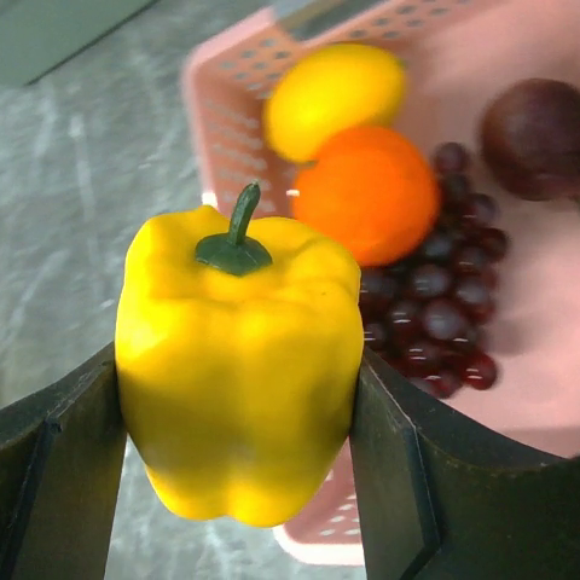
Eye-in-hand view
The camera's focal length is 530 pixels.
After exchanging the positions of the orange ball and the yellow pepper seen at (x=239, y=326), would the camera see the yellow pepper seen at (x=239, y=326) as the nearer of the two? no
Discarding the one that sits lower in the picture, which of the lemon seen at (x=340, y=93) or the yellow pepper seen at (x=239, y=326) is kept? the lemon
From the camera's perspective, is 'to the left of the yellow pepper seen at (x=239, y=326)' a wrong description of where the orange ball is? yes
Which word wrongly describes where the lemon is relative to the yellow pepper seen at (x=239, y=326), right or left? left
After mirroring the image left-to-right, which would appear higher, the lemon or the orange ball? the lemon
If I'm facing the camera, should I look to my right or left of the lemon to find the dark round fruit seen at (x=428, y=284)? left
